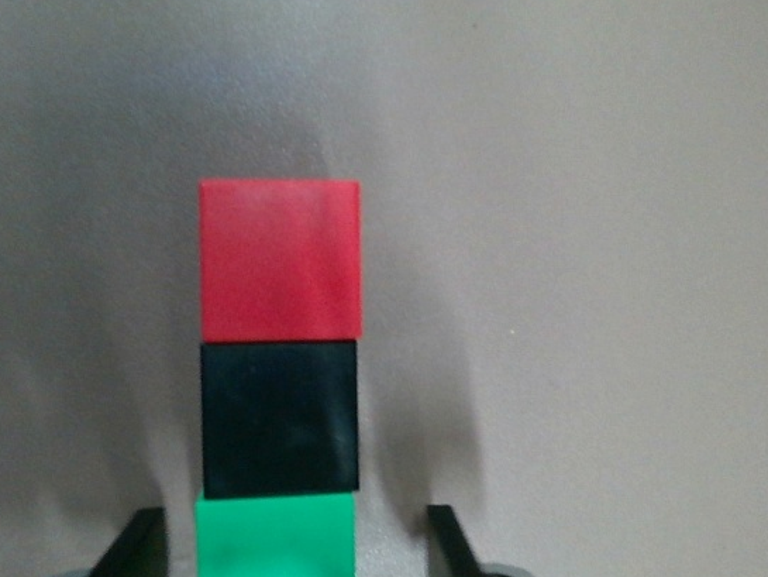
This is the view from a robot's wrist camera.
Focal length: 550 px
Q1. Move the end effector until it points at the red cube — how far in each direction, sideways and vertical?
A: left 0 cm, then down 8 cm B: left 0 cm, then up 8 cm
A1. B

